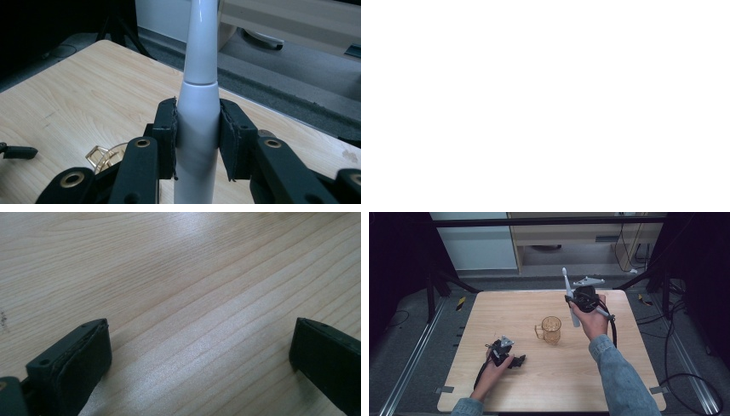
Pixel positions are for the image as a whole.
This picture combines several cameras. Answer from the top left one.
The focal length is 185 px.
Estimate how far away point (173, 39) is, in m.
1.61
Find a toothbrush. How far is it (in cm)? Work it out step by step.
Location: (197, 115)
Opposite edges: (177, 101), (219, 102)
Apparent size = sqrt((219 - 177)^2 + (102 - 101)^2) = 42 px
Real size ≈ 2.0 cm
Distance = focal length * real size / apparent size = 185 * 2.0 / 42 = 8.8 cm
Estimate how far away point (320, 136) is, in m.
0.38
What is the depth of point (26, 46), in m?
1.20
